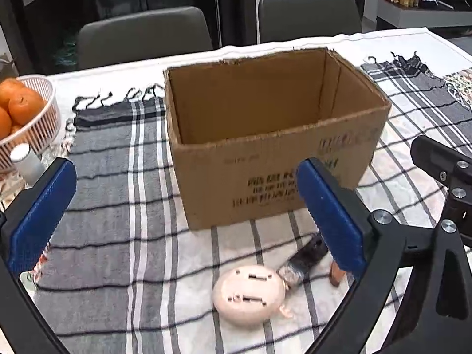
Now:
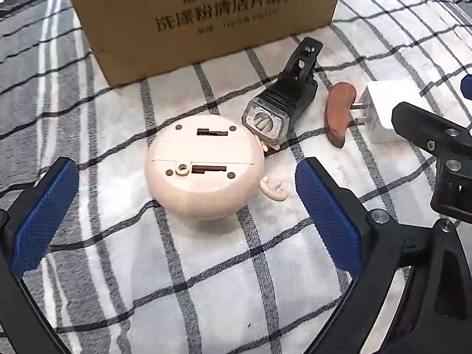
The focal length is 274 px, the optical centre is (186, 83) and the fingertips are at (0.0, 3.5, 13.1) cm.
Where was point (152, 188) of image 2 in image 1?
[216, 305]
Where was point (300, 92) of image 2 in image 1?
[315, 257]
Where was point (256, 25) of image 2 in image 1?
[298, 199]
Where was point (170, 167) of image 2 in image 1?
[230, 296]
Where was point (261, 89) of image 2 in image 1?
[292, 248]
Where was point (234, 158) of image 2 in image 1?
[267, 294]
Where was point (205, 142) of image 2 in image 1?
[252, 283]
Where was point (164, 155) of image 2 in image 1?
[227, 289]
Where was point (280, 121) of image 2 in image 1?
[299, 276]
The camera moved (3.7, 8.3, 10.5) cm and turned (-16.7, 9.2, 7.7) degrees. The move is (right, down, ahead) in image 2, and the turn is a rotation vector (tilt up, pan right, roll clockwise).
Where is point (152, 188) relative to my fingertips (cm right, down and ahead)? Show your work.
Match in image 1: (216, 305)
Lens distortion: too large to triangulate
Depth by eye ≈ 14.4 cm
Right of the camera ≈ -1.9 cm
Down from the camera ≈ 5.9 cm
From the fingertips = (right, down, depth) - fingertips = (-1.9, 5.9, 14.4) - (0.0, 3.5, 13.1) = (-1.9, 2.4, 1.3) cm
Between the fingers? no
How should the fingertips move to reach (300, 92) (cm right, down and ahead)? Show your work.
Match in image 1: (315, 257)
Lens distortion: too large to triangulate
Depth by eye ≈ 16.7 cm
Right of the camera ≈ 7.4 cm
Down from the camera ≈ 0.6 cm
From the fingertips = (right, down, depth) - fingertips = (7.4, 0.6, 16.7) - (0.0, 3.5, 13.1) = (7.4, -2.9, 3.6) cm
Between the fingers? no
